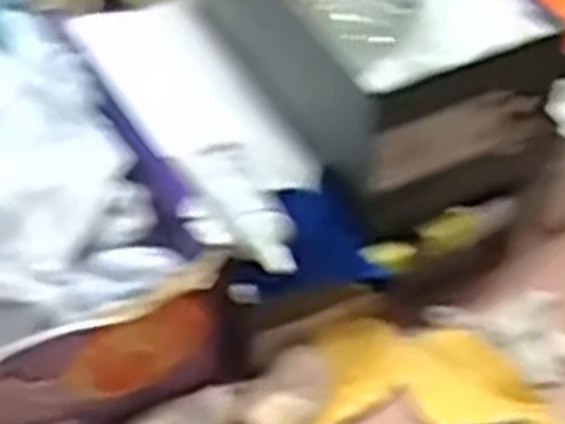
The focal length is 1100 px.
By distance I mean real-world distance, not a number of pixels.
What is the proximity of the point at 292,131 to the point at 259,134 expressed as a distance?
0.089ft

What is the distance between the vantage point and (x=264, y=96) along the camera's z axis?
2.797ft

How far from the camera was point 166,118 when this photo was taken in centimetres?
89.0

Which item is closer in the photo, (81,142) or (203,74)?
(81,142)

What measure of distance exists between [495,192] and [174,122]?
0.260 m

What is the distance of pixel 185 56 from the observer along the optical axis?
0.893 m

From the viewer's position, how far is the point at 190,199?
74.2 centimetres

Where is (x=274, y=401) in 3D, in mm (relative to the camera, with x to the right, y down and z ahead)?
(-6, 132, 762)

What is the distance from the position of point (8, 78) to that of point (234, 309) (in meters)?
0.234

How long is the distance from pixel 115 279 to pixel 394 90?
24.0 cm

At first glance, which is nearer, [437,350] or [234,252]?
[234,252]

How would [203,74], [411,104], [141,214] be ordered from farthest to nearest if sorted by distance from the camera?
[203,74]
[141,214]
[411,104]

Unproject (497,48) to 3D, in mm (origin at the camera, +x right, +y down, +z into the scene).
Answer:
(139, -106, 723)

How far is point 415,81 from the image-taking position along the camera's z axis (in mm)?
701

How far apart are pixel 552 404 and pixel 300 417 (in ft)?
0.592

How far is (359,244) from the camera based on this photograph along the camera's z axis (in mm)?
773

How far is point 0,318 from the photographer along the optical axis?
28.83 inches

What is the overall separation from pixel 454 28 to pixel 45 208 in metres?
0.293

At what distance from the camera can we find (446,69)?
0.708m

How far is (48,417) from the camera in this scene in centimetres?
72.0

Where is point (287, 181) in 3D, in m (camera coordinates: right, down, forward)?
(0.004, -0.024, 0.848)

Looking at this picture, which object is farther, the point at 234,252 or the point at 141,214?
the point at 141,214

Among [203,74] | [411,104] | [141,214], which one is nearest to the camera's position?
[411,104]
